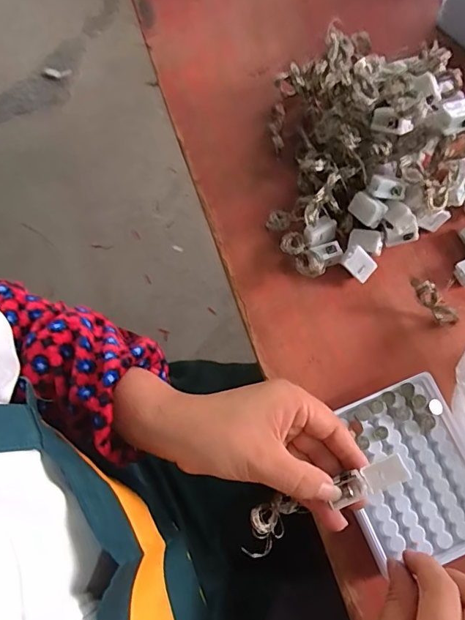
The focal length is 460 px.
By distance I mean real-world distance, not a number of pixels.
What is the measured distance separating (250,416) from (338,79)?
0.906 feet

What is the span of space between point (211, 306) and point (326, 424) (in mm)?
690

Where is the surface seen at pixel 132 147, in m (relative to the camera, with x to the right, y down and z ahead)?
(-0.206, -0.325, 1.072)

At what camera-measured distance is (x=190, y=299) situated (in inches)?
38.30

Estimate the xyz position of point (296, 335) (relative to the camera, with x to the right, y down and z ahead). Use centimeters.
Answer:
(5.5, 2.6, 38.0)

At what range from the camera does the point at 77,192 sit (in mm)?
1045

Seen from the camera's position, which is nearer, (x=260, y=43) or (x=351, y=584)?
(x=351, y=584)

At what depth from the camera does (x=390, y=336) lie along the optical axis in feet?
1.242

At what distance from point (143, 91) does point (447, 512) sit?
41.94 inches

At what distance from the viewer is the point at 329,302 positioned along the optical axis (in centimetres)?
38.8

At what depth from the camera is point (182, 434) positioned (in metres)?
0.272

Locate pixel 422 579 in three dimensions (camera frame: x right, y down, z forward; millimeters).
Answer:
(116, 165, 250)

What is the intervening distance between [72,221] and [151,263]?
186 millimetres

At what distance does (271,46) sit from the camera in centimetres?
48.0

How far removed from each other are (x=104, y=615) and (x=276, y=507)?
0.131 m

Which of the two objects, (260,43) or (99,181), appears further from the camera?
(99,181)

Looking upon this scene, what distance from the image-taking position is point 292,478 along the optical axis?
0.860ft

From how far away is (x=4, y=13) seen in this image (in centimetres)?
113.1

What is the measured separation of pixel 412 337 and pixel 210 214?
0.662 feet

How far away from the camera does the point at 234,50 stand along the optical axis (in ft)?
1.584

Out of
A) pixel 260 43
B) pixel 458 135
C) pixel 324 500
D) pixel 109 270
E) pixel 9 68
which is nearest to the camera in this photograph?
pixel 324 500

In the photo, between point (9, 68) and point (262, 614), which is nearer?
point (262, 614)

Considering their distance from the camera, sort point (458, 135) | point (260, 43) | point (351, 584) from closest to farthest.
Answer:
1. point (351, 584)
2. point (458, 135)
3. point (260, 43)
